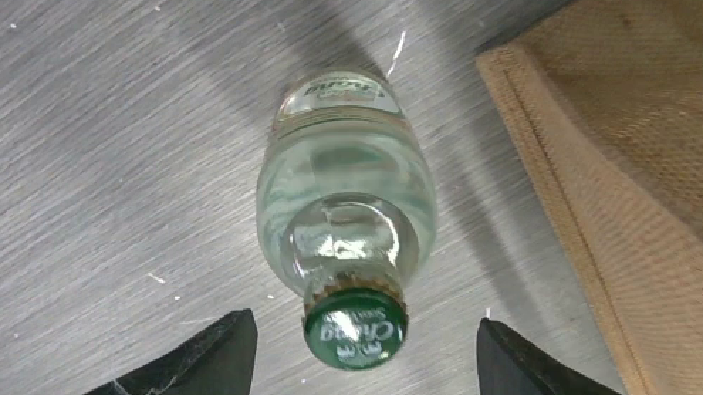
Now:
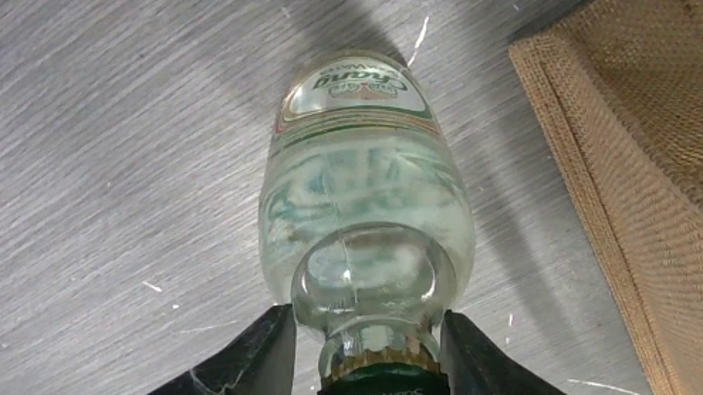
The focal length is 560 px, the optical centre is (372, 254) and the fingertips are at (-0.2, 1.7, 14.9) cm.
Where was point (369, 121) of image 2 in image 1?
[349, 116]
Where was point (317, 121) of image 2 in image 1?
[306, 118]
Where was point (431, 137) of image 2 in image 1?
[402, 130]
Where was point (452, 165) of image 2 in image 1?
[420, 154]
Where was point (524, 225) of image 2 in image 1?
[497, 221]
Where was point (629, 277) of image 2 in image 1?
[596, 272]
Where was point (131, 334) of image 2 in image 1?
[135, 325]
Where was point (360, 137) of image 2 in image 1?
[340, 126]
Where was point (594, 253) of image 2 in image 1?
[562, 249]
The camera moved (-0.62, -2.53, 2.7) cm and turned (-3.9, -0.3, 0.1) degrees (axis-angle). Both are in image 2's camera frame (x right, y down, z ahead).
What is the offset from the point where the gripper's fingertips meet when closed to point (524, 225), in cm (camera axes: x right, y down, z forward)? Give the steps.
Match in image 1: (497, 221)
Lens distortion: small
With the camera's turn undone = (497, 221) rotated by (3.9, 0.3, -0.1) degrees = (501, 182)
Disparity in y = 182 - 225 = -43 px
Pixels from centre = 182 - 254 = -72 px
Depth = (focal length * move down - pixels from centre * move ahead) / disparity = (560 * (-2.53) - (-72) * 2.7) / (-43) = (-1416.8 - (-194.4)) / (-43) = -1222.4 / (-43) = 28.4 cm
Right of the camera = (x - centre x) * depth / focal length = (524 - 372) * 28.4 / 560 = 7.7 cm
Down from the camera = (y - centre y) * depth / focal length = (225 - 254) * 28.4 / 560 = -1.5 cm
From the fingertips = (right, down, depth) - fingertips = (7.7, -1.5, 28.4) - (-0.2, 1.7, 14.9) = (7.9, -3.2, 13.5) cm
Between the fingers? no
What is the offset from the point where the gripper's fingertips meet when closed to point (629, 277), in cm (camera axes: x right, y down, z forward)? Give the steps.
Match in image 1: (596, 272)
Lens distortion: small
With the camera's turn undone = (596, 272) rotated by (3.9, 0.3, -0.1) degrees = (599, 233)
Disparity in y = 233 - 277 = -44 px
Pixels from centre = 233 - 254 = -21 px
Depth = (focal length * move down - pixels from centre * move ahead) / disparity = (560 * (-2.53) - (-21) * 2.7) / (-44) = (-1416.8 - (-56.7)) / (-44) = -1360.1 / (-44) = 30.9 cm
Right of the camera = (x - centre x) * depth / focal length = (629 - 372) * 30.9 / 560 = 14.2 cm
Down from the camera = (y - centre y) * depth / focal length = (277 - 254) * 30.9 / 560 = 1.3 cm
From the fingertips = (right, down, depth) - fingertips = (14.2, 1.3, 30.9) - (-0.2, 1.7, 14.9) = (14.4, -0.4, 16.0) cm
Between the fingers? no
